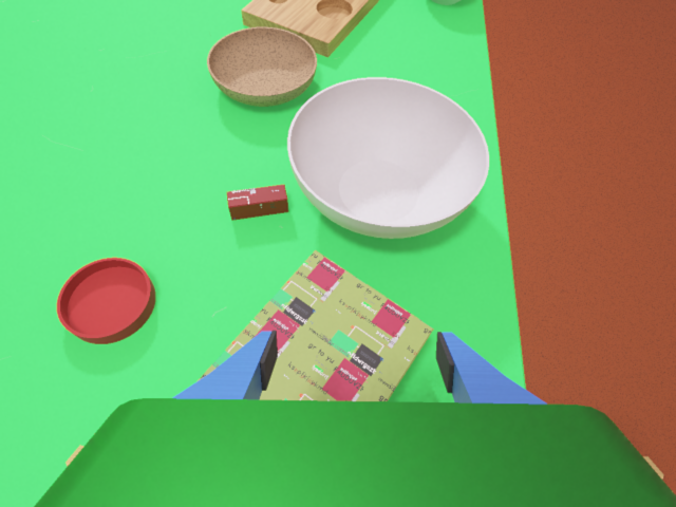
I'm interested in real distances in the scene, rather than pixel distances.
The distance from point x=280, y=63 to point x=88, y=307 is 34 cm.
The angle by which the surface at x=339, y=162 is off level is 34 degrees.
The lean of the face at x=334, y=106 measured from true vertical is 21 degrees.
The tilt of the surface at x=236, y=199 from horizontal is 0 degrees.
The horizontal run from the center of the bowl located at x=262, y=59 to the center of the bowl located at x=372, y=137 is 19 cm.
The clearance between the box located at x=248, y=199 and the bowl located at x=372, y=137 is 2 cm.
